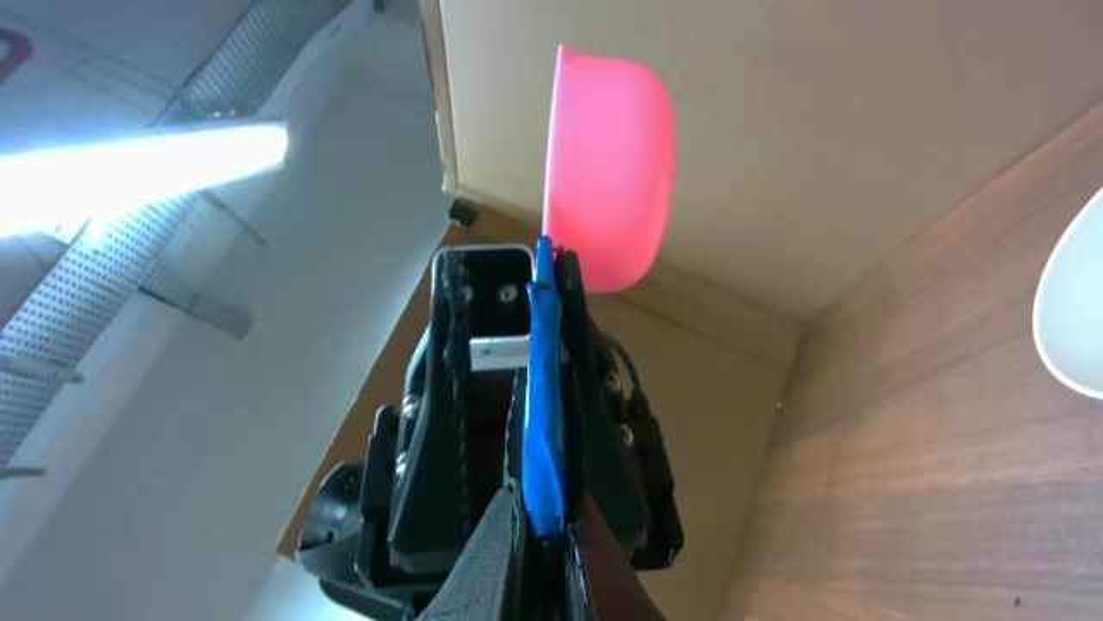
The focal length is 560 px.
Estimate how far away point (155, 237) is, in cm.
215.1
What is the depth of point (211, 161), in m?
1.794
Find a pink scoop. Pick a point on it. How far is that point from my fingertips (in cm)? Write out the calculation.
Where the fingertips would meet: at (544, 515), depth ~ 9.5 cm
Pink scoop: at (610, 135), depth ~ 14.0 cm
Forward = object depth - fingertip depth = 14.0 - 9.5 = 4.5 cm
Right of the fingertips ~ 1.7 cm
Down from the fingertips ~ -7.8 cm
Total distance = sqrt(forward**2 + right**2 + down**2) = sqrt(4.5**2 + 1.7**2 + (-7.8)**2) = 9.2 cm
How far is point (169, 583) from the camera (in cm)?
212.9
